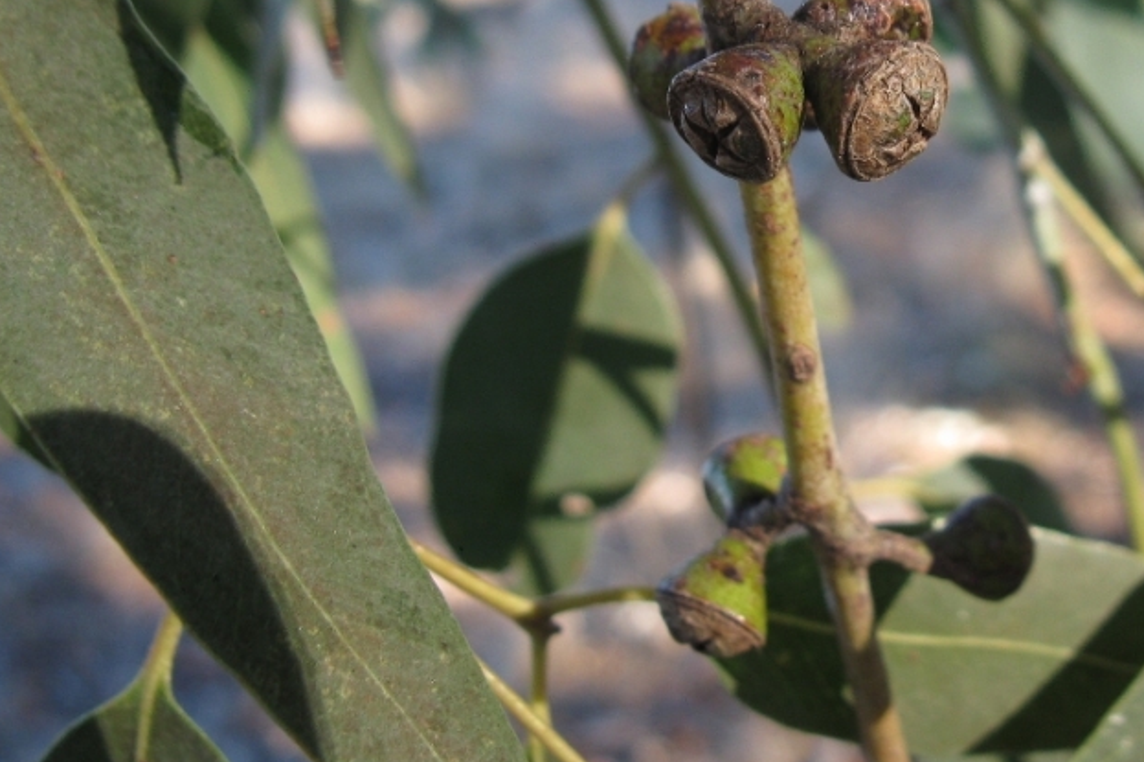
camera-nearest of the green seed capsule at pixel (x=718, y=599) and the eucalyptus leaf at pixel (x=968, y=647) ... The green seed capsule
